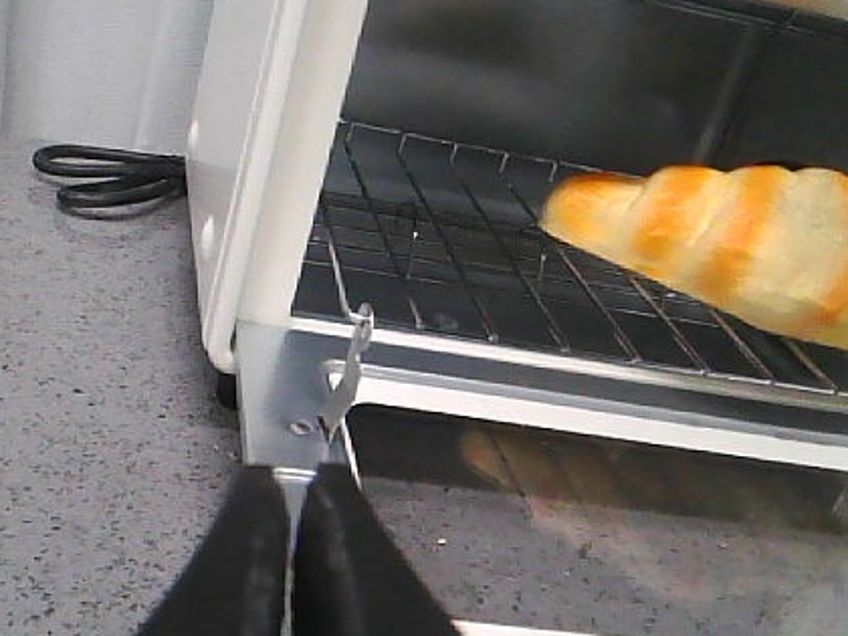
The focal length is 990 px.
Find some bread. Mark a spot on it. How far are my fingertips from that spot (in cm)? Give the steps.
Where the fingertips would meet: pixel (294, 537), depth ~ 11.6 cm
Bread: pixel (788, 249), depth ~ 32.6 cm
Ahead = object depth - fingertip depth = 32.6 - 11.6 = 21.0 cm
Right of the fingertips ~ 16.0 cm
Down from the fingertips ~ -3.5 cm
Total distance = sqrt(ahead**2 + right**2 + down**2) = sqrt(21.0**2 + 16.0**2 + (-3.5)**2) = 26.6 cm
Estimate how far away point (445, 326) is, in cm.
39.5
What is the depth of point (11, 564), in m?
0.270
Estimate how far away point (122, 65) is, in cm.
58.7
